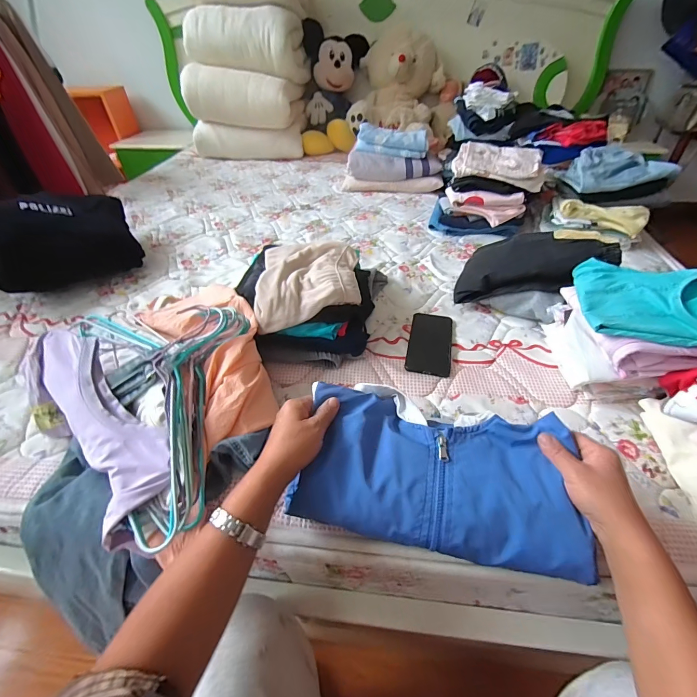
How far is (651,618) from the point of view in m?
0.314

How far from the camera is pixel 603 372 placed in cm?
53.7

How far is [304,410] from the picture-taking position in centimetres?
41.6

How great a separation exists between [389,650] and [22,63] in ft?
5.944

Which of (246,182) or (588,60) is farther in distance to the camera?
(588,60)

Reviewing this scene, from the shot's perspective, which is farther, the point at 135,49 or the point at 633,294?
the point at 135,49

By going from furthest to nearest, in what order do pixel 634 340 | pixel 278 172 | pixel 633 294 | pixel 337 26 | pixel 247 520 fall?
pixel 337 26
pixel 278 172
pixel 633 294
pixel 634 340
pixel 247 520

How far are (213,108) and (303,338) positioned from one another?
126.8cm

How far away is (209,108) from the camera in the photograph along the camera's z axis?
135.9cm

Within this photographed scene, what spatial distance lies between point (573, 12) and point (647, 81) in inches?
25.78

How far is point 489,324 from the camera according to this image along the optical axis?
0.703 metres

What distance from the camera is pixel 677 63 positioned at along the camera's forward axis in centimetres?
179.0

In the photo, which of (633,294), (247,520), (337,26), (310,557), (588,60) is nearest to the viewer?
(247,520)

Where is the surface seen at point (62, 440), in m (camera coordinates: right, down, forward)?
(-0.410, 0.131, 0.503)

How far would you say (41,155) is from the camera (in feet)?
3.664

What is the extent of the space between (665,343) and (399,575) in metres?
0.479

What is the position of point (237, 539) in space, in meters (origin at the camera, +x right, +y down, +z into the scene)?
(-0.104, 0.180, 0.330)

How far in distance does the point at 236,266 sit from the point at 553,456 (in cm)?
76.2

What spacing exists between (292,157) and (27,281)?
1.168m

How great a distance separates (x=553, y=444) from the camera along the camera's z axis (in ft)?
1.346

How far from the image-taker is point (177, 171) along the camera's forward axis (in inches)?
53.14

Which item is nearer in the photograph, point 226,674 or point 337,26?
point 226,674

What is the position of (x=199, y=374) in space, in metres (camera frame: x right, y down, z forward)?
(-0.219, 0.038, 0.515)
